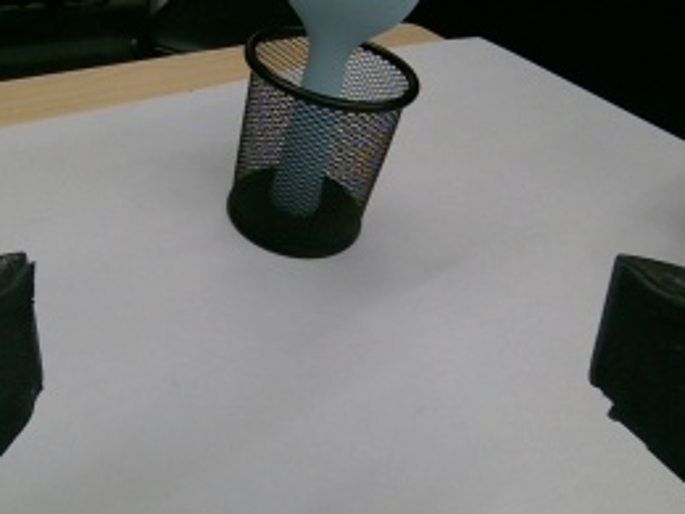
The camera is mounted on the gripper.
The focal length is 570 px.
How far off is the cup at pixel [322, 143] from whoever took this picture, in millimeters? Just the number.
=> 280
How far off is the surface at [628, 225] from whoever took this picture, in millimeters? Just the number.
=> 443
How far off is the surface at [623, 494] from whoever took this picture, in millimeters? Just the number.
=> 265
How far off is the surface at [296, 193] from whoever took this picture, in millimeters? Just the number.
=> 301
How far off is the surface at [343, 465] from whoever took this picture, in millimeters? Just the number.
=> 238
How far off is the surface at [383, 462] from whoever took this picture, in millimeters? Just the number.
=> 244
